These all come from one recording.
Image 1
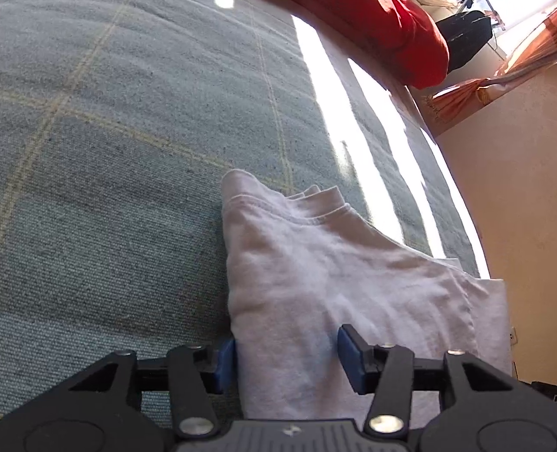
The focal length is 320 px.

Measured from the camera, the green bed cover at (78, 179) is 13.1 centimeters away.
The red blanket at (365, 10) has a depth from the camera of 60.2 centimeters.
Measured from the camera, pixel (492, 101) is 152.1 centimeters away.
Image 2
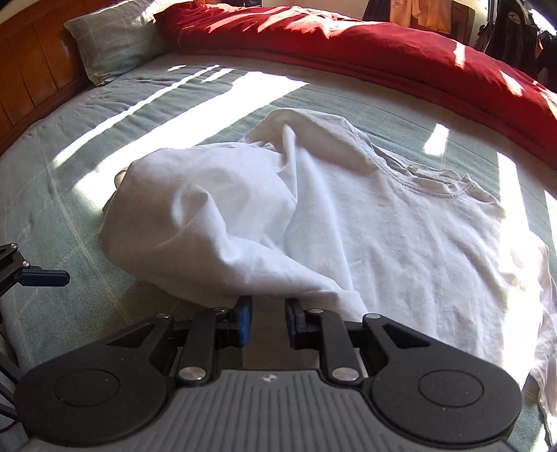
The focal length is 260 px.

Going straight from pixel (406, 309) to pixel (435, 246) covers 8.3 centimeters.
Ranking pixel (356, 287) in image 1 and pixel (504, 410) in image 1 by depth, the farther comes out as pixel (356, 287) in image 1.
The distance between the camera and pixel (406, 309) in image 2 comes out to 19.5 centimeters.
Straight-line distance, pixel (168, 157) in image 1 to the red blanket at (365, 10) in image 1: 67.6 centimeters.
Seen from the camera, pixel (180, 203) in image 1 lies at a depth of 16.4 centimeters.
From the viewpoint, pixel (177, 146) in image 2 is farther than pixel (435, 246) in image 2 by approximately 14.1 centimeters.
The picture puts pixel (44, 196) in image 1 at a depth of 11.6 centimeters.
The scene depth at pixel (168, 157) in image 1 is 17.2 centimeters.
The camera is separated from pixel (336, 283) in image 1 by 17.2 centimeters.
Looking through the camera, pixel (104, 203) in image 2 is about 30.4 centimeters away.
